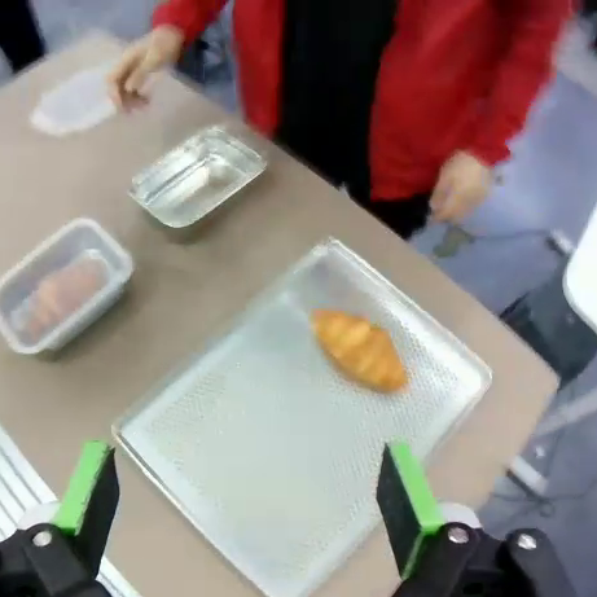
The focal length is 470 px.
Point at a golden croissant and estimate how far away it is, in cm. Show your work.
Location: (363, 350)
Edges: (322, 309), (400, 387)
Size in the image = √((400 − 322)² + (387 − 309)²) = 110 px
Actual size ≈ 14.1 cm
Distance = focal length × actual size / size in the image = 470 × 14.1 / 110 = 60.2 cm
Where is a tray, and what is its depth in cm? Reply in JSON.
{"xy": [259, 440], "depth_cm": 56.2}
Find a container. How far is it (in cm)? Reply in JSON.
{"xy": [74, 275], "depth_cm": 62.8}
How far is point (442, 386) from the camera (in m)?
0.586
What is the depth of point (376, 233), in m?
0.685
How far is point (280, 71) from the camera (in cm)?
73.2
